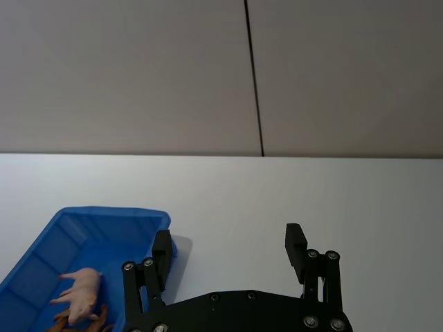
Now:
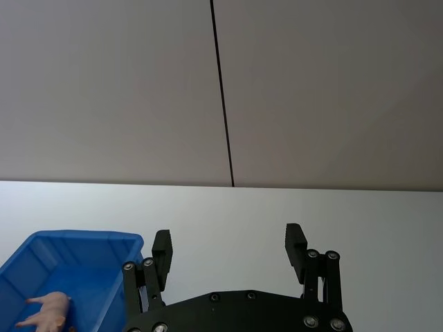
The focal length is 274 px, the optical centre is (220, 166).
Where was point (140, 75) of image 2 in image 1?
[159, 36]
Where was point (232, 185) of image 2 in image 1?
[262, 154]
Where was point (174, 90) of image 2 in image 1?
[197, 52]
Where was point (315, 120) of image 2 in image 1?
[361, 79]
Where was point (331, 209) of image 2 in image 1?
[375, 182]
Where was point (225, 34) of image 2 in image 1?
out of view
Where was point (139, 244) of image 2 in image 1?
[166, 222]
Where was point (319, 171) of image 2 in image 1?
[361, 138]
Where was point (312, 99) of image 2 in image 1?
[358, 55]
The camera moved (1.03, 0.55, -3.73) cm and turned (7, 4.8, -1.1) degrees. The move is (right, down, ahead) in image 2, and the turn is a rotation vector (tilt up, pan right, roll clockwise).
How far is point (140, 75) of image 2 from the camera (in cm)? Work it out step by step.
In image 1: (159, 36)
Lens distortion: small
With the camera's turn undone = (159, 36) rotated by (-7, -4.8, 1.1) degrees = (140, 71)
Shift in y = 71 − 75 = -4 px, too small to triangulate
Depth by eye ≈ 46.2 cm
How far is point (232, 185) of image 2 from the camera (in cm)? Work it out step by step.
In image 1: (262, 154)
Lens distortion: small
With the camera's turn undone = (262, 154) rotated by (-7, -4.8, 1.1) degrees = (239, 188)
Shift in x = 239 − 232 = 7 px, too small to triangulate
Depth by eye ≈ 55.7 cm
